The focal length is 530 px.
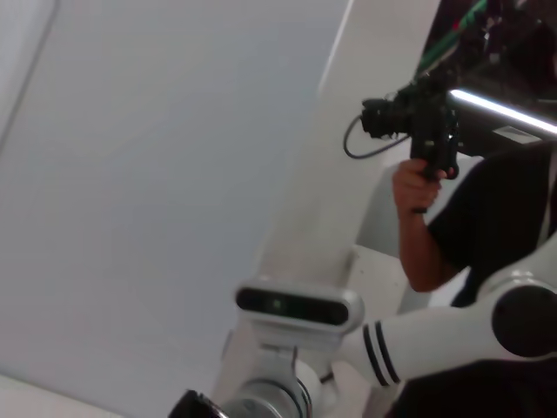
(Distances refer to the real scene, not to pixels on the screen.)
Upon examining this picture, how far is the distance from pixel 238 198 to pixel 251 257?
81mm

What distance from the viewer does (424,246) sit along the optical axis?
33.98 inches

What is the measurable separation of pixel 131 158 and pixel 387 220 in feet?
3.63

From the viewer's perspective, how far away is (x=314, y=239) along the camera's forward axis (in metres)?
1.55

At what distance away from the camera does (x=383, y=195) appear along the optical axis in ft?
5.45

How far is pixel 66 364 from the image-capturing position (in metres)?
0.70

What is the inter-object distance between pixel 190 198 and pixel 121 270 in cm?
13.1

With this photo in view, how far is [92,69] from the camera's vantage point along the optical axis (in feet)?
2.34

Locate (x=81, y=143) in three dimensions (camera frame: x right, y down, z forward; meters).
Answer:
(-0.254, -0.091, 0.709)

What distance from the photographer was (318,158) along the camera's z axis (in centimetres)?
154.1

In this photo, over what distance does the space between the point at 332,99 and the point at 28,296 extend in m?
1.07

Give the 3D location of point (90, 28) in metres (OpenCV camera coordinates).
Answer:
(-0.243, -0.244, 0.714)

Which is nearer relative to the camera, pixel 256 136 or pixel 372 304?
pixel 256 136

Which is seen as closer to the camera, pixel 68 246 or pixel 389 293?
pixel 68 246

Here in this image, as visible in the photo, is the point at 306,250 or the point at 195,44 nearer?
the point at 195,44

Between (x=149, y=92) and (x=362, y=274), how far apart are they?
3.578ft

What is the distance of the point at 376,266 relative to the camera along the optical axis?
5.414 ft

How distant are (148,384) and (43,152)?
337 millimetres

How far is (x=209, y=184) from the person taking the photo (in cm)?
71.9

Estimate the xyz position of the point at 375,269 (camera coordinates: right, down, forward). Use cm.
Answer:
(31.9, 18.1, 165.0)

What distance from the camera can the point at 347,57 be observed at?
156.8 centimetres
